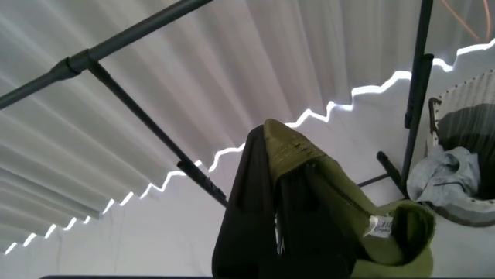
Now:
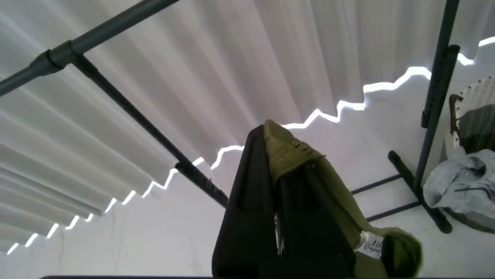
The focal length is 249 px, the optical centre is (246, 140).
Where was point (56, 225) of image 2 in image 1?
[54, 225]
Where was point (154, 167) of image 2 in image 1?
[151, 169]
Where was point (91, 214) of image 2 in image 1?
[89, 216]
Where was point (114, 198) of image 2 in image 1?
[112, 199]
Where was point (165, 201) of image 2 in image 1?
[163, 202]
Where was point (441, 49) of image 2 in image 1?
[417, 56]
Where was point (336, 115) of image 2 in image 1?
[325, 115]
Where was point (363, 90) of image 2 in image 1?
[351, 92]
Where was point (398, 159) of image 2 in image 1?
[386, 159]
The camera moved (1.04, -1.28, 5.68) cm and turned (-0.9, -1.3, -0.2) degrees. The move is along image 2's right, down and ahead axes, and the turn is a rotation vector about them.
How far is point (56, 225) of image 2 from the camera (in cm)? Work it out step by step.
Same point in image 1: (54, 225)
Lens distortion: small
Corrected for the turn = (54, 225) rotated by (0.9, 1.3, 0.2) degrees = (64, 219)
Shift in x = 64 − 56 = 8 px, too small to triangulate
Depth by eye ≈ 185.0 cm
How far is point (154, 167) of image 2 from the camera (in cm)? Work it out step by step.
Same point in image 1: (151, 169)
Lens distortion: small
Corrected for the turn = (151, 169) rotated by (0.9, 1.3, 0.2) degrees = (157, 164)
Shift in x = 157 − 154 = 3 px, too small to triangulate
Depth by eye ≈ 163.1 cm
